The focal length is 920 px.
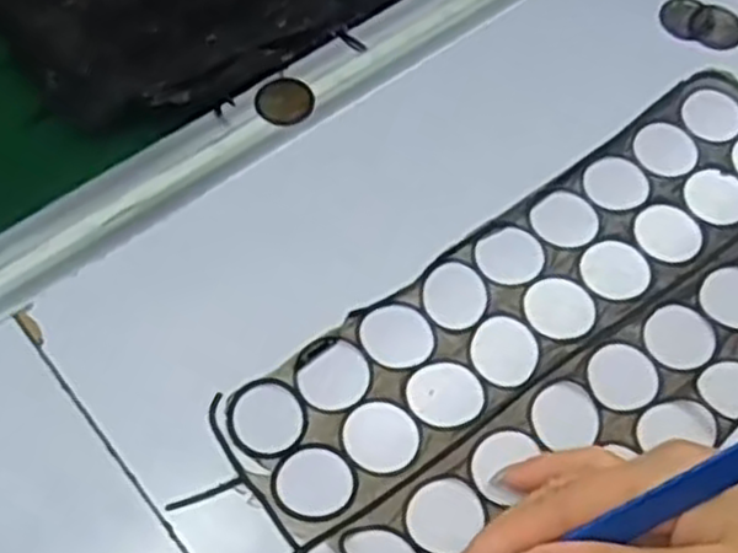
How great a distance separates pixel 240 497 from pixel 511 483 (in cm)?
10.7

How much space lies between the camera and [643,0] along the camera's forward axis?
1.623 feet

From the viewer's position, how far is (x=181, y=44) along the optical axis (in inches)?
17.59

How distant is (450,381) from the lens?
38.5cm

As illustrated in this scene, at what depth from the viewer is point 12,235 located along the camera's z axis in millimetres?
407

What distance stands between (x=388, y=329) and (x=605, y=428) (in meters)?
0.10

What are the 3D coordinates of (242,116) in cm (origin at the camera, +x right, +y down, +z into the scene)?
(-6.0, -7.5, 44.5)

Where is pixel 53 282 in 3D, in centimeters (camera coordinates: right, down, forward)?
(-13.6, 0.3, 39.5)

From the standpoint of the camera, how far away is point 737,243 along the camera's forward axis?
42.7cm

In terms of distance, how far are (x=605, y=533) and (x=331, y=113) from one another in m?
0.24

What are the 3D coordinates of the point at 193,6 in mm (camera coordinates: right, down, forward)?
(-87, -132, 466)

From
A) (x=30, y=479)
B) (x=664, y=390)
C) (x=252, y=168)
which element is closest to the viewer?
(x=30, y=479)

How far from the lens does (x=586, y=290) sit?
0.41 m

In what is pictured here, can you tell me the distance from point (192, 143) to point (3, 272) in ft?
0.35

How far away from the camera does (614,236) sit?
0.42m

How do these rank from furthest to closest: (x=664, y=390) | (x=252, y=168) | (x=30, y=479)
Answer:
(x=252, y=168), (x=664, y=390), (x=30, y=479)

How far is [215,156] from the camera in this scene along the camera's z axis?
1.423 ft

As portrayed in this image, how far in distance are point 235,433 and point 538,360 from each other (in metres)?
0.13

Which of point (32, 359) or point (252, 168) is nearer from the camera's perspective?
point (32, 359)

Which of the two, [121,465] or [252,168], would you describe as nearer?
[121,465]

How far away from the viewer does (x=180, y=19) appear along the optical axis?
45.6 cm

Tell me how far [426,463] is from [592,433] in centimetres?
7.0
